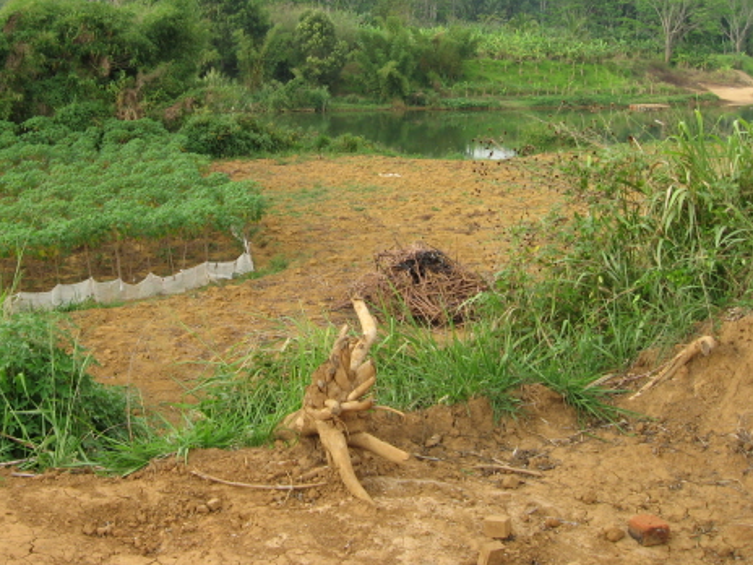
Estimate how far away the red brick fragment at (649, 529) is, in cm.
242.4
